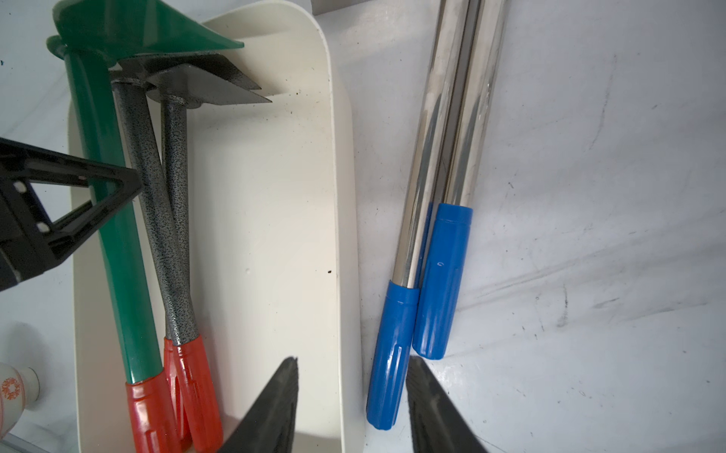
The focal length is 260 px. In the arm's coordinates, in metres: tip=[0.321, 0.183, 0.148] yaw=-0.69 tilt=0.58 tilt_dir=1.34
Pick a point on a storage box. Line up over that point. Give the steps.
Storage box: pixel (267, 235)
Going straight down, the gripper lands at: (394, 302)
Offset right in the picture ≈ -0.127 m
Offset up in the picture ≈ 0.050 m
Picture right, in the arm's axes = (cos(yaw), sin(yaw)) = (cos(-0.69), sin(-0.69)) = (0.771, -0.637)
Picture up, in the arm's axes = (-sin(yaw), cos(yaw)) = (0.637, 0.771)
Move = offset right × picture right + offset up × picture up = -0.127 × (0.771, -0.637) + 0.050 × (0.637, 0.771) = (-0.066, 0.119) m
Goal = tip + move = (0.321, 0.183) + (-0.066, 0.119) = (0.255, 0.302) m
Distance to move = √((-0.066)² + 0.119²) = 0.136 m
Lined up to begin with (within 0.02 m)? 0.136 ≥ 0.02, so no
